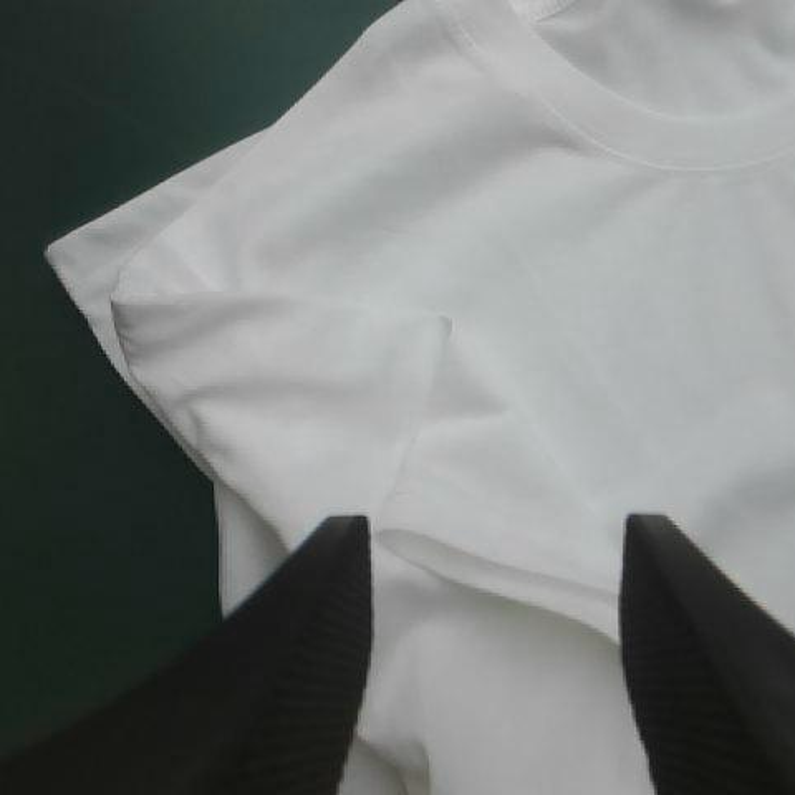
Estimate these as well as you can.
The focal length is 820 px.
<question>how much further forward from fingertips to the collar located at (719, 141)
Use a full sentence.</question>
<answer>Depth-wise, along the approach, the collar located at (719, 141) lies in front of the fingers by 205mm.</answer>
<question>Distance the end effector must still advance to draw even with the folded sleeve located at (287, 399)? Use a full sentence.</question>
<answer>To be level with the folded sleeve located at (287, 399), the gripper must still advance 146mm.</answer>
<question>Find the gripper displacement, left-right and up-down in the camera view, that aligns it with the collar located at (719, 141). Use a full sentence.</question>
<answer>Lining up the fingers on the collar located at (719, 141) means moving them 81mm right and 39mm up.</answer>
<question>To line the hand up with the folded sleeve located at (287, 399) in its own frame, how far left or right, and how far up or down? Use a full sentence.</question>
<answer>In the gripper frame, pointing the fingers straight at the folded sleeve located at (287, 399) calls for a shift of 68mm left and 37mm down.</answer>
